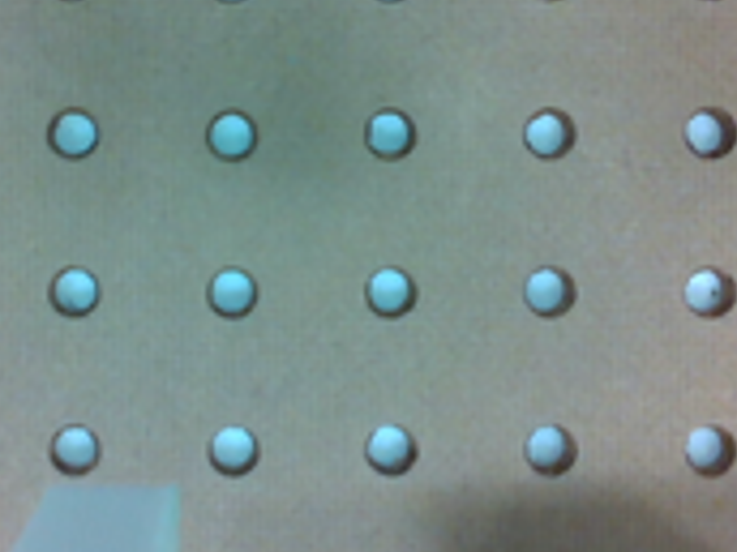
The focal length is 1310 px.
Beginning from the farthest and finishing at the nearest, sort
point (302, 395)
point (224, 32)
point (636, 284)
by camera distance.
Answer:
point (224, 32), point (302, 395), point (636, 284)

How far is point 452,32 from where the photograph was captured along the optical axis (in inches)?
7.91

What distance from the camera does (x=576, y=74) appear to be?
20.3cm

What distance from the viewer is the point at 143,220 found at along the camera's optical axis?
19.9cm

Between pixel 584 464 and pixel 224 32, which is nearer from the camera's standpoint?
pixel 584 464

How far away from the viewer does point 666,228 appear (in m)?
0.21

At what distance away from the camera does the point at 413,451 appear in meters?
0.04

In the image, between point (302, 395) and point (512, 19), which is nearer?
point (302, 395)

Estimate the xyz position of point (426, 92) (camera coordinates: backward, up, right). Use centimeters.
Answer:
(-20.1, 2.8, 0.9)

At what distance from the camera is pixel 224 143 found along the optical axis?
7.90 inches

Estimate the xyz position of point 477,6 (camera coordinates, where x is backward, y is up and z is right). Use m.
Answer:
(-0.201, 0.041, 0.017)

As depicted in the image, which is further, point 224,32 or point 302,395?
point 224,32

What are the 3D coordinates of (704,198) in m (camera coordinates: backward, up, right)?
(-0.207, 0.012, 0.051)

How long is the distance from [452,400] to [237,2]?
16.7cm

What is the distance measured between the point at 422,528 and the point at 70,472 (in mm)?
167

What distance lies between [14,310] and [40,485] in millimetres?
27

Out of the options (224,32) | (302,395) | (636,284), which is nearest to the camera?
(636,284)

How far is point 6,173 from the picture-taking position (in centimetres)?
19.6

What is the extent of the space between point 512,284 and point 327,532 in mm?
36

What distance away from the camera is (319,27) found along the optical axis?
0.653ft

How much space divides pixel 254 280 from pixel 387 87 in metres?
0.04

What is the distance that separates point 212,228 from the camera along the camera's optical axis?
200mm
